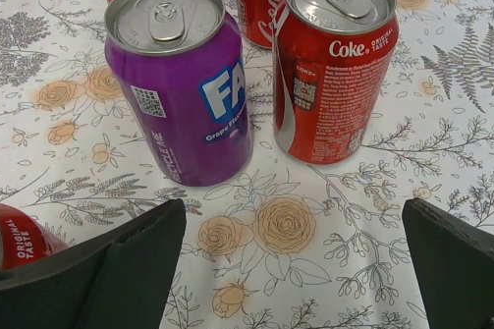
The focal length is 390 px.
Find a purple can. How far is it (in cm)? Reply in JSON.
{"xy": [173, 46], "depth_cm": 16.5}
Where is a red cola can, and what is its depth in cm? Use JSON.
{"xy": [328, 72], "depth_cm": 18.5}
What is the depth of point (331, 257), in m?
0.234
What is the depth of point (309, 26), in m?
0.175
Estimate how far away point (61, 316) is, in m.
0.079
